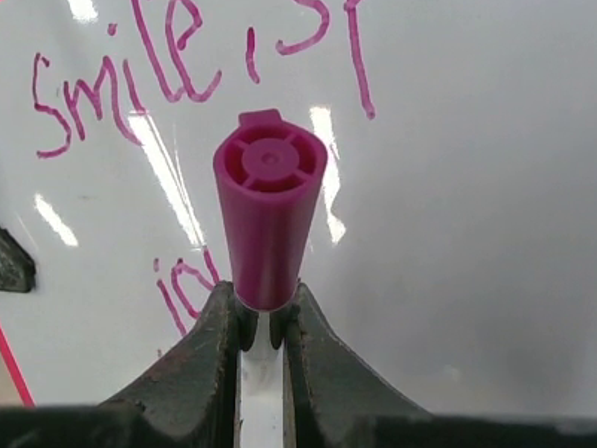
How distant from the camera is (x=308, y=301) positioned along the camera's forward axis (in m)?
0.13

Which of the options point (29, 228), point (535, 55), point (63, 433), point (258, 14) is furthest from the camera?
point (29, 228)

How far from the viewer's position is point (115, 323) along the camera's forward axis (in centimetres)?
23.7

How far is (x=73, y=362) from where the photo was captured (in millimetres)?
251

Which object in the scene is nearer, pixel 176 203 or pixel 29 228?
pixel 176 203

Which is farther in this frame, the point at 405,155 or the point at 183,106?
the point at 183,106

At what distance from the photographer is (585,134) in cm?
15.4

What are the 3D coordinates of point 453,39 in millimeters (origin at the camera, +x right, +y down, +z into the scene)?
(42, -50, 158)

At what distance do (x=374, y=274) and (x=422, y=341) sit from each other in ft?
0.09

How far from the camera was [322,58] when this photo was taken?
172 mm

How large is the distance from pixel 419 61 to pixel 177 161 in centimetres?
8.7

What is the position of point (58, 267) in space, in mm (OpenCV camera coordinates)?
(-98, 18, 236)

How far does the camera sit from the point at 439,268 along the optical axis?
0.18 metres

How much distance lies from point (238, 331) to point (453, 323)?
0.298 ft

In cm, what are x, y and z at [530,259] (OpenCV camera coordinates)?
(6.7, 1.0, 16.9)

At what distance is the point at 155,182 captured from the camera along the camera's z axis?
0.677 feet

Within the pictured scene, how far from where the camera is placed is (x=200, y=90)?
190 mm

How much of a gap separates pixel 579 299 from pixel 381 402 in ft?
0.37

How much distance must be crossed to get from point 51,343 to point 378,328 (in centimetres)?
14.6

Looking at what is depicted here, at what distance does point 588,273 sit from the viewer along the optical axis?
164mm

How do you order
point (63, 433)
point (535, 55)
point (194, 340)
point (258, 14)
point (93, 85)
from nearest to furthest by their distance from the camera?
point (63, 433) → point (194, 340) → point (535, 55) → point (258, 14) → point (93, 85)

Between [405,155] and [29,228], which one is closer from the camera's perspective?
[405,155]

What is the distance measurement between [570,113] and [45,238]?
195 millimetres
